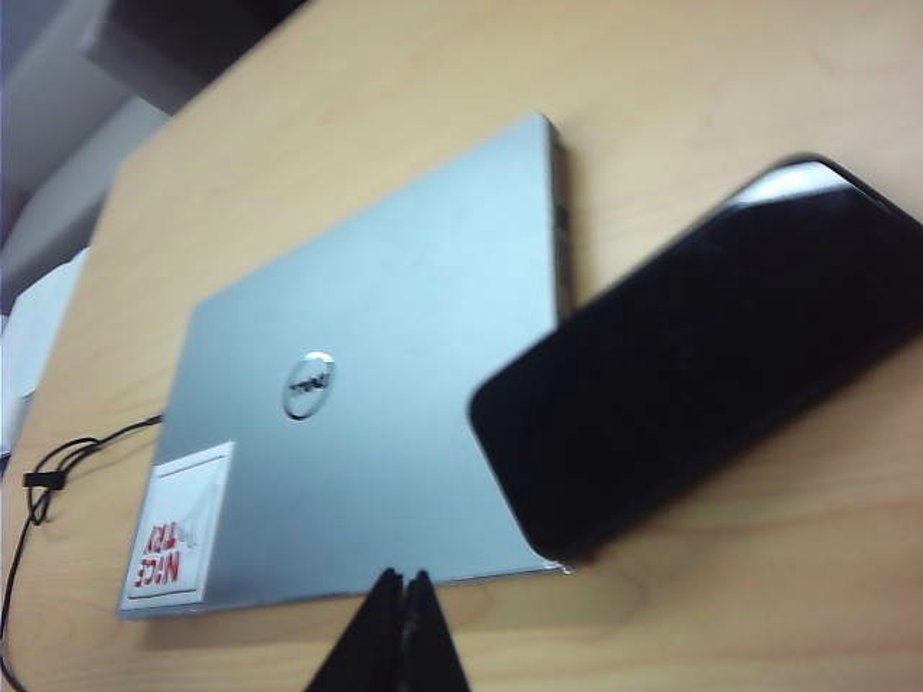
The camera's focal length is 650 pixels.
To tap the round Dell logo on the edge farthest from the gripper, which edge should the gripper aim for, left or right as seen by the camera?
left
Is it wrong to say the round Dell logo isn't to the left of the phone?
yes
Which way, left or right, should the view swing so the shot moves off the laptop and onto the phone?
right
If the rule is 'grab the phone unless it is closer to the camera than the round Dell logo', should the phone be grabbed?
no
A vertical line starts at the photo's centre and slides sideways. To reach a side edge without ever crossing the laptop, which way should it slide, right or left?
right
